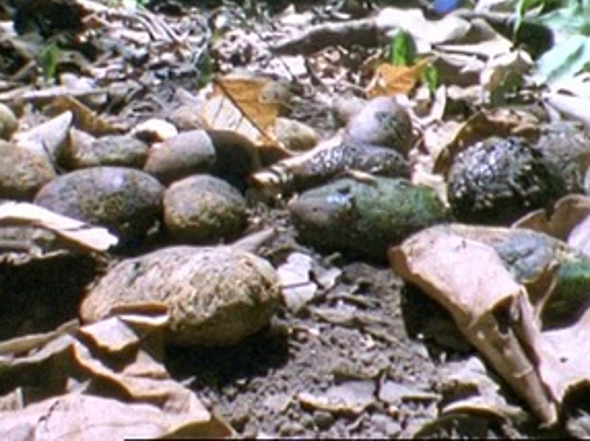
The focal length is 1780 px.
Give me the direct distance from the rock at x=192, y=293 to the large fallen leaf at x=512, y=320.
172 mm.
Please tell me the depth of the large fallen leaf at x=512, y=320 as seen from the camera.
842 mm.
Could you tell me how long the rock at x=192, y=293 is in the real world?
97 mm.
